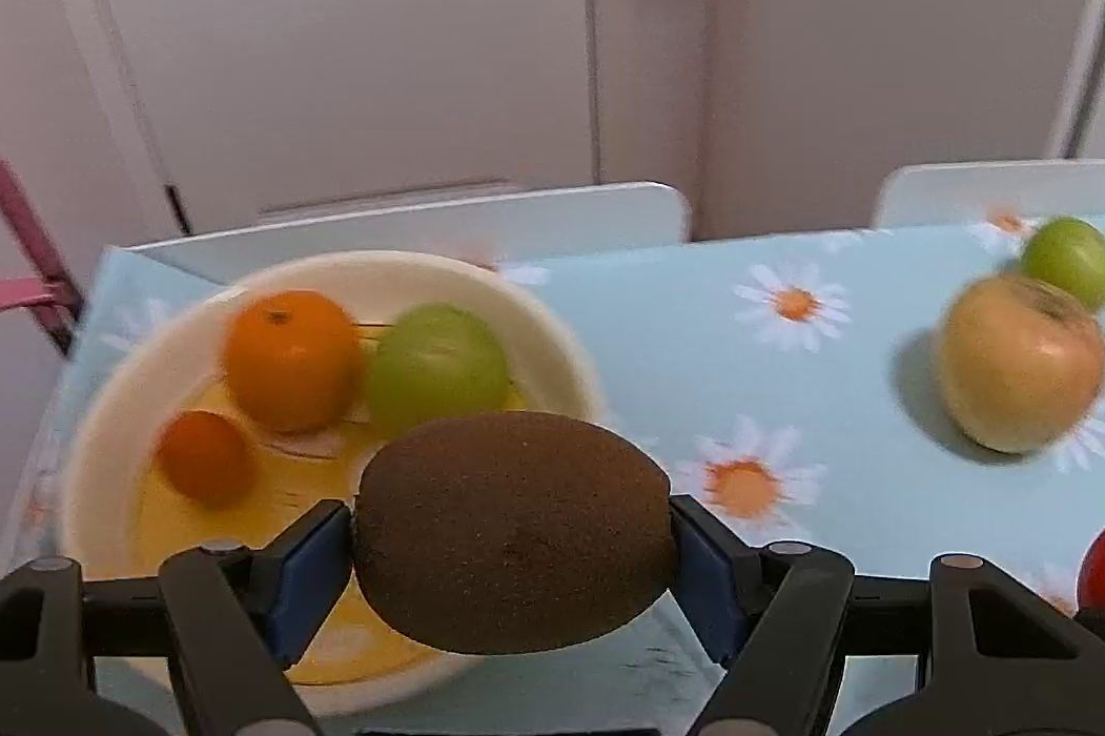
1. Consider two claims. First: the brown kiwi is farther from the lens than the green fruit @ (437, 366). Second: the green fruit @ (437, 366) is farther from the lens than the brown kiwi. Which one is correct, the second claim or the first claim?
The second claim
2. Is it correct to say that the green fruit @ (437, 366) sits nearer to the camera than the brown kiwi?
No
